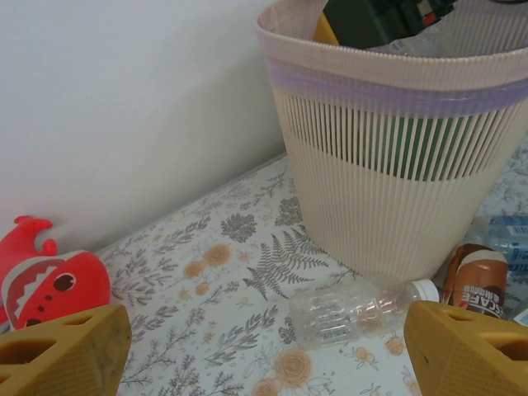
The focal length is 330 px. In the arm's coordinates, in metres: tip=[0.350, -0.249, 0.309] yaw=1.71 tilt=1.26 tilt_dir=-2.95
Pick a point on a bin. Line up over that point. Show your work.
Bin: pixel (397, 165)
Spot straight below the gripper: below the picture
Offset right in the picture: about 0.094 m
Offset up in the picture: about 0.165 m
Picture right, in the arm's axes = (cos(yaw), sin(yaw)) = (cos(1.71), sin(1.71)) = (-0.139, 0.990)
Picture up, in the arm's axes = (-sin(yaw), cos(yaw)) = (-0.990, -0.139)
Move = offset right * picture right + offset up * picture up = 0.094 * (-0.139, 0.990) + 0.165 * (-0.990, -0.139) = (-0.176, 0.070) m
Goal = tip + move = (0.350, -0.249) + (-0.176, 0.070) = (0.174, -0.179) m
Distance to move = sqrt((-0.176)^2 + 0.070^2) = 0.189 m
Lined up before moving (within 0.02 m)? 0.189 >= 0.02, so no
